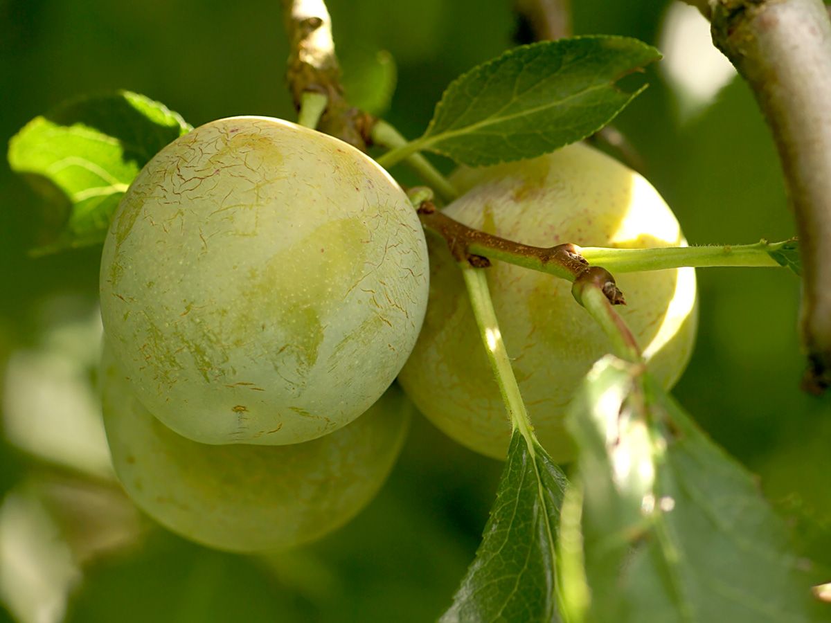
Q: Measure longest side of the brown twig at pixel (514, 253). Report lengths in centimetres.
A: It measures roughly 2.7 cm.
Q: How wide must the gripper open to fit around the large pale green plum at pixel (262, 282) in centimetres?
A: Maybe 3.8 cm.
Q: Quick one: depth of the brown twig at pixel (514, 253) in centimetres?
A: Roughly 17.1 cm from the viewpoint.
